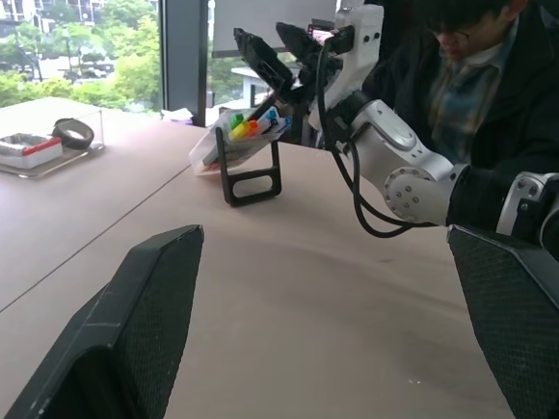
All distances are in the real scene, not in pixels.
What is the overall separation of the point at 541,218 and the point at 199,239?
230mm

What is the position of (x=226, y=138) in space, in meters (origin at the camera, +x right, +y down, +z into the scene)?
(-0.056, -0.077, 0.412)

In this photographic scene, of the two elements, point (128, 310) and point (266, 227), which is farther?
point (266, 227)

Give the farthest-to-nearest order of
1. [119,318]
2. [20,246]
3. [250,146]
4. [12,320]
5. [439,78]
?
[439,78] → [250,146] → [20,246] → [12,320] → [119,318]

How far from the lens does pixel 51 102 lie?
0.718m

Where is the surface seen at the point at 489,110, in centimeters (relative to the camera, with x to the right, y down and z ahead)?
(44.5, -21.1, 79.6)

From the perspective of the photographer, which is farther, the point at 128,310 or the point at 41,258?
the point at 41,258

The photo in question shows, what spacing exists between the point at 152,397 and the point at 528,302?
0.070m

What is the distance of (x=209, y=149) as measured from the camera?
18.00 inches

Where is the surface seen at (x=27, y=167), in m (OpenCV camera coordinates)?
(-0.301, -0.051, 0.458)

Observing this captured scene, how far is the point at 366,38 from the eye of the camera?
0.293m

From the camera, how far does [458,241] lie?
101 millimetres

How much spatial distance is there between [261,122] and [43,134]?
31.0 cm

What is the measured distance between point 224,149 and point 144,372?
1.224 feet

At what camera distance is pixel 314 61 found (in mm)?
324

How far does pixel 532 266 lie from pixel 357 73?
0.857 feet

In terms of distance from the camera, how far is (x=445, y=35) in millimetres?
711

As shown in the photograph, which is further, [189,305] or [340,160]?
[340,160]

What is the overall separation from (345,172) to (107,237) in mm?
234

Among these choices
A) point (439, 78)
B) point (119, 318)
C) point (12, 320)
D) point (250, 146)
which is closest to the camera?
point (119, 318)

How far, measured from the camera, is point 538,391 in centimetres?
6.5

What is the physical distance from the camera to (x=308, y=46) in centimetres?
32.9

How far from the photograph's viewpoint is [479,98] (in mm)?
819
